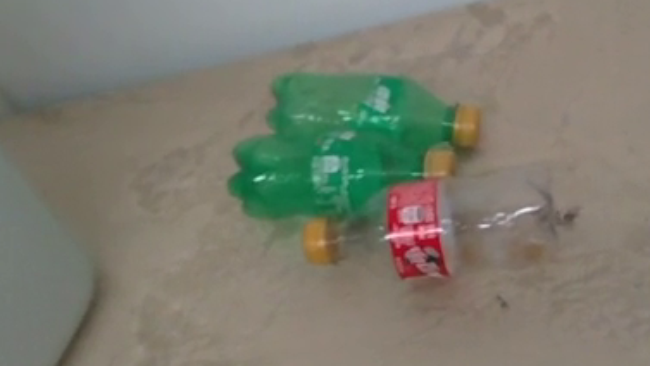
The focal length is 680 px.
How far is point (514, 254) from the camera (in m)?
0.44
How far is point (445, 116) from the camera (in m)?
0.50
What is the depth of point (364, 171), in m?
0.45
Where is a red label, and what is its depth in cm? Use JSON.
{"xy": [412, 218], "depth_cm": 40.4}
